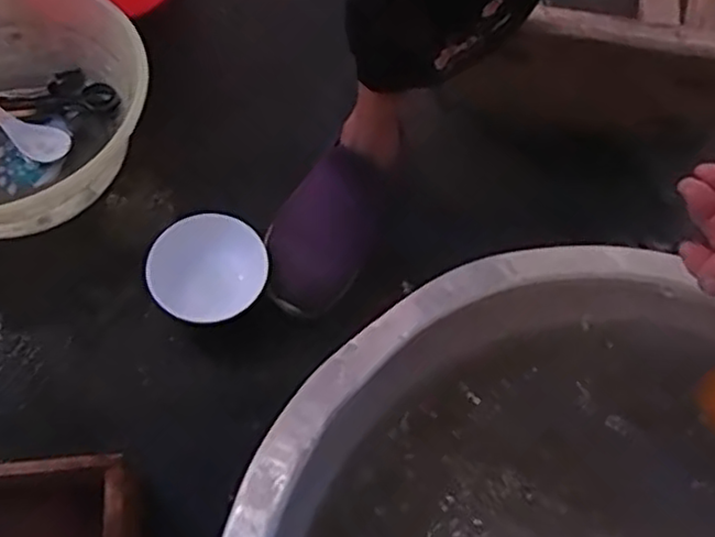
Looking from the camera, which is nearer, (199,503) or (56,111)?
(199,503)

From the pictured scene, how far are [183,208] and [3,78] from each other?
0.294m

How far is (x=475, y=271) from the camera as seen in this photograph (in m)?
0.608

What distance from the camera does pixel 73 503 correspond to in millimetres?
659

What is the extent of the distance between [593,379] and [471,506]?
0.151 meters

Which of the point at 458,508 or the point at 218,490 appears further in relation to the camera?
the point at 218,490

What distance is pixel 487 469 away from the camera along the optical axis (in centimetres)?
58.6

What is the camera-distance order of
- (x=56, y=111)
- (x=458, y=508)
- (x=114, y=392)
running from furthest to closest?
1. (x=56, y=111)
2. (x=114, y=392)
3. (x=458, y=508)

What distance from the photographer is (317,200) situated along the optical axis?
79.6cm

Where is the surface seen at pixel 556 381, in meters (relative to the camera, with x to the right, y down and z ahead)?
(0.162, 0.090, 0.626)

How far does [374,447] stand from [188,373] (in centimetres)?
22.5

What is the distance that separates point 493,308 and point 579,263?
0.080 metres

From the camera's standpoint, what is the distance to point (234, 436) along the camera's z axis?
2.324ft

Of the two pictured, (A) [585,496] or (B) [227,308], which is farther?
(B) [227,308]

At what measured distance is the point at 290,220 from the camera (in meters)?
0.782

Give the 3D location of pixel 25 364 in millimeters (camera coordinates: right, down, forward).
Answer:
(-325, 93, 708)

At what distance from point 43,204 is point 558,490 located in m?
0.530

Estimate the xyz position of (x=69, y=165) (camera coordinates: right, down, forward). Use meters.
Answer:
(-0.325, -0.116, 0.796)

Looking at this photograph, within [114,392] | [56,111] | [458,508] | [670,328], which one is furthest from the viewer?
[56,111]

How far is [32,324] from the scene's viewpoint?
0.729 m

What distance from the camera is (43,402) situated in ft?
2.256

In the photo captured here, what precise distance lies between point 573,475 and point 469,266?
17.6 centimetres

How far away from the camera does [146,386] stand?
27.82 inches
